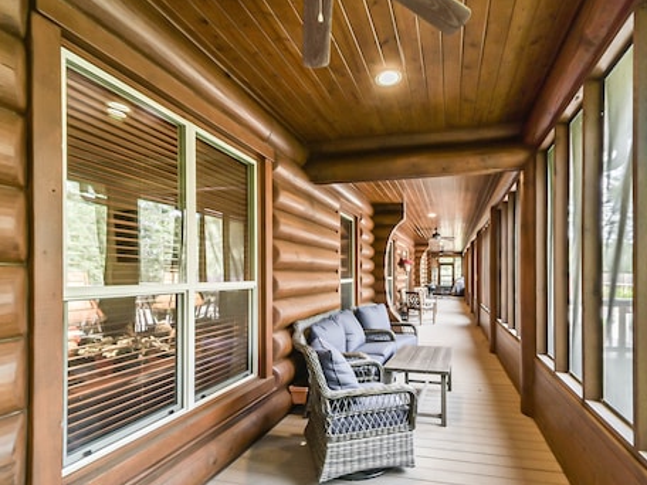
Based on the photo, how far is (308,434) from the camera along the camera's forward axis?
2.70m

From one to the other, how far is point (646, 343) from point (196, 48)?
9.48 feet

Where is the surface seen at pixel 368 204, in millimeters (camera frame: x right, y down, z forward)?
(880, -677, 6594)

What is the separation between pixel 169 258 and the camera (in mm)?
2354

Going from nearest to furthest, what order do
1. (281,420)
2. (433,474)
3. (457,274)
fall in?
(433,474) → (281,420) → (457,274)

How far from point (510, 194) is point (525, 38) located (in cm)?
325

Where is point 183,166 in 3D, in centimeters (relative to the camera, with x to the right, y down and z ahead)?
(-86, -47, 248)

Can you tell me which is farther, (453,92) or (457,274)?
(457,274)

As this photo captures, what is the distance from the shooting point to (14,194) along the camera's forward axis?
1573 millimetres

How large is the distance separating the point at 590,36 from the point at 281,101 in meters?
2.16

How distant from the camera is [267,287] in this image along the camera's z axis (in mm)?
3245

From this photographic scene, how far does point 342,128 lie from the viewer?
356 centimetres

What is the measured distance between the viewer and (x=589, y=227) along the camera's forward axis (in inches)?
76.2

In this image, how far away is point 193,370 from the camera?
2.44 meters

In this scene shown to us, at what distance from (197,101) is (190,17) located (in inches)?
18.9

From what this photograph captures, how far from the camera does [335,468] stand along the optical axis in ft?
7.32

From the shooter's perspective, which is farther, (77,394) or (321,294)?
(321,294)

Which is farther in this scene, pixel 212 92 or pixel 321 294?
pixel 321 294

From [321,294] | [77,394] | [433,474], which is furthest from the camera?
[321,294]

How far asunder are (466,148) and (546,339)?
6.48 feet

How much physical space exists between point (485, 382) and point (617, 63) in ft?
12.0

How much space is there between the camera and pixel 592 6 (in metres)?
1.62

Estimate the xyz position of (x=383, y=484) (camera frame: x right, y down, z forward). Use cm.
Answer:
(41, 161, 223)
